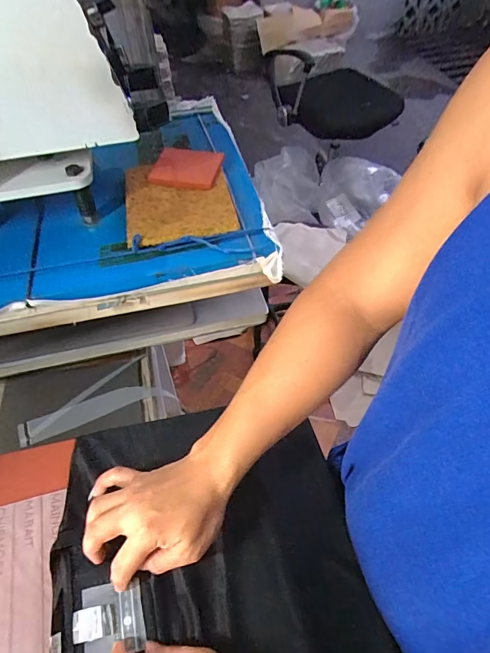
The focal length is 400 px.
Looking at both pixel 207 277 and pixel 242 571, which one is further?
pixel 207 277

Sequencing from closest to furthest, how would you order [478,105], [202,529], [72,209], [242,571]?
[478,105]
[202,529]
[242,571]
[72,209]

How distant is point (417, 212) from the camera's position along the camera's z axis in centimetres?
27.3

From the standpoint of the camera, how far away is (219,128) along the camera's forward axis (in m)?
0.714

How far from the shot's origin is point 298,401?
14.51 inches

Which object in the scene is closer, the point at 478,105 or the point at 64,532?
the point at 478,105

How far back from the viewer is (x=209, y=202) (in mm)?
548

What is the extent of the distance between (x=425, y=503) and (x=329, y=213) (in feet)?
6.776

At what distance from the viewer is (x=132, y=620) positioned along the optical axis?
337mm

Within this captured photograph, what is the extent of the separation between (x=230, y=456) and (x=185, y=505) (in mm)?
58

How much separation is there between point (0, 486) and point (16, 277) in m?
0.241

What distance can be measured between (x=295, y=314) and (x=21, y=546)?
1.203ft

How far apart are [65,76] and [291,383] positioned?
0.363 m

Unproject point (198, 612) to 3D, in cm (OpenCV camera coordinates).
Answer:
(-4.4, 27.3, 35.0)

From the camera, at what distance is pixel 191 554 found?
1.086 feet

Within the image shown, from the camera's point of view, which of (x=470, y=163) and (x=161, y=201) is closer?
(x=470, y=163)

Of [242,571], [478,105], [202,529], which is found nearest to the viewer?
[478,105]

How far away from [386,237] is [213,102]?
1.842 feet

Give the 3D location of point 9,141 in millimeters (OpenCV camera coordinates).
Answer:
(-254, -195, 446)

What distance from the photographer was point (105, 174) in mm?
603

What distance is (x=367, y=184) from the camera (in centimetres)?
218.7

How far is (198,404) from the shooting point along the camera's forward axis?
1606 millimetres

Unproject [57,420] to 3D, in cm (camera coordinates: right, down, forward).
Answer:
(-28.2, 14.3, 57.8)
